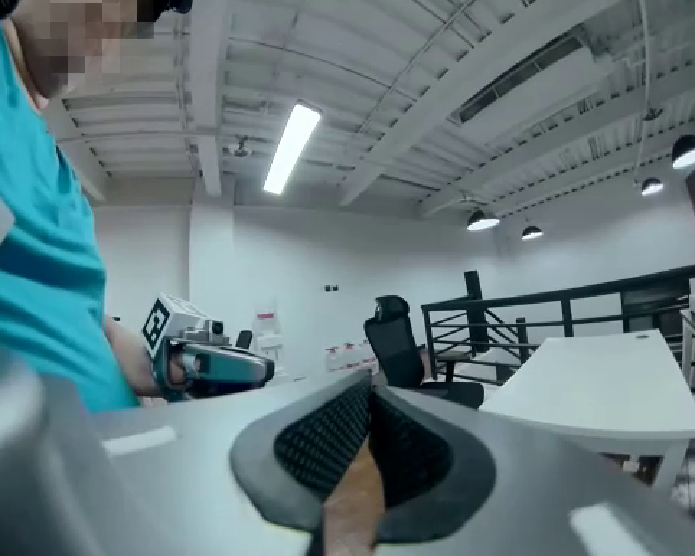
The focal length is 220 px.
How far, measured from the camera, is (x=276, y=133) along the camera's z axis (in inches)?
91.58

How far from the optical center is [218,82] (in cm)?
134.8

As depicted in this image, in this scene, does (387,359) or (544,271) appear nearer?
(387,359)

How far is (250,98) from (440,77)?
2008 millimetres

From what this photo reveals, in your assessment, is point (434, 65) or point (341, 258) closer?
point (434, 65)

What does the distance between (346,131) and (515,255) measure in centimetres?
434.8

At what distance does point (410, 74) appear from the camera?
5.239ft

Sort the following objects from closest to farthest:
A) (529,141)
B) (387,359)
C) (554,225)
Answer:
1. (387,359)
2. (529,141)
3. (554,225)

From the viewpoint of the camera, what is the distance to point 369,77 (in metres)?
1.66

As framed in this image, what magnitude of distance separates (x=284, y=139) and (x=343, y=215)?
1918 mm

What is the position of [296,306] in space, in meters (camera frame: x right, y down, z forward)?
(-0.752, 0.414, 3.198)

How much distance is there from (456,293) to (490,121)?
3.16 meters

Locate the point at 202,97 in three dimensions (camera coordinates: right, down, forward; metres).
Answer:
(-1.356, -1.565, 1.426)

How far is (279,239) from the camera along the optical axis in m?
3.19

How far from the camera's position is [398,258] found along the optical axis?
3.80 m

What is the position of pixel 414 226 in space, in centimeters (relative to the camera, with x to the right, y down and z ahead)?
(128.4, -98.8, 398.3)

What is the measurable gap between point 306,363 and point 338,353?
495 millimetres

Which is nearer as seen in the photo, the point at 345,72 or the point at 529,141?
the point at 345,72

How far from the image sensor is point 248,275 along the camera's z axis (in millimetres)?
3005

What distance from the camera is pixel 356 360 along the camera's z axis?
328.3 cm

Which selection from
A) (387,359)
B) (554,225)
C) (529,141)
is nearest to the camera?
(387,359)

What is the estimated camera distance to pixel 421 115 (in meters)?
1.93

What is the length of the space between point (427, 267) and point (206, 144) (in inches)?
152.80
